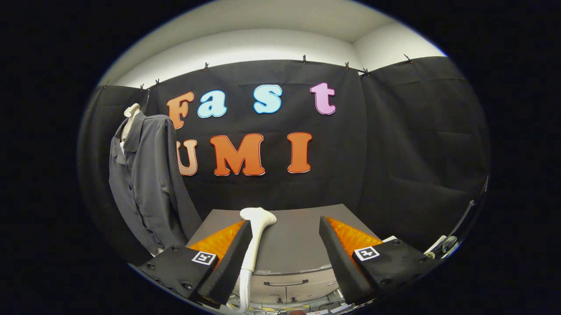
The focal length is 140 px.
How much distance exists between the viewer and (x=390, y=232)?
2.562 feet

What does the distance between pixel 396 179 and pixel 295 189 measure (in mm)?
828

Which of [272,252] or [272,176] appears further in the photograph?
[272,176]

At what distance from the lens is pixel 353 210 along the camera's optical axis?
1197 mm

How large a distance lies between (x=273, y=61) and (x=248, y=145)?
31.95 inches

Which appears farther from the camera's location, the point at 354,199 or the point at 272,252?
the point at 354,199

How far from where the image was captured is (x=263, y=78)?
2.885 feet

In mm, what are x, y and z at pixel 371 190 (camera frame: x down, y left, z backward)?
(308, -775, -1053)

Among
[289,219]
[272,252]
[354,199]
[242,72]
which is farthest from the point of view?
[354,199]

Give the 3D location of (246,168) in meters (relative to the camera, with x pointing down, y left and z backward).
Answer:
(0.074, 0.275, -1.010)

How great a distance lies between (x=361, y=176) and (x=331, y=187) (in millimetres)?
310

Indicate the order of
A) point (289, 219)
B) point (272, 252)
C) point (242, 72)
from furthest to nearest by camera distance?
point (242, 72)
point (289, 219)
point (272, 252)

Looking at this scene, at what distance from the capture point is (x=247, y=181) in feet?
3.38

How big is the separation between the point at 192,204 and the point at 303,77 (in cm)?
115.2

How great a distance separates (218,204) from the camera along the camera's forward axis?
103.5cm

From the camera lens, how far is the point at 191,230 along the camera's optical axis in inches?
13.57

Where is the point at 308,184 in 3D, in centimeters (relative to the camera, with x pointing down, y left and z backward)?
(22.5, -19.3, -110.2)

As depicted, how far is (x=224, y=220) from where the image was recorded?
0.43m

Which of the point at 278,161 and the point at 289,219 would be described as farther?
the point at 278,161

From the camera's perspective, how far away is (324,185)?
1119 mm

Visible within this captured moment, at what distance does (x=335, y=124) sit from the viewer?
1.02m

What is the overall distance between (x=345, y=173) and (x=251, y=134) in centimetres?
83.3

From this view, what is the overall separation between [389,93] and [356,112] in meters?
0.38
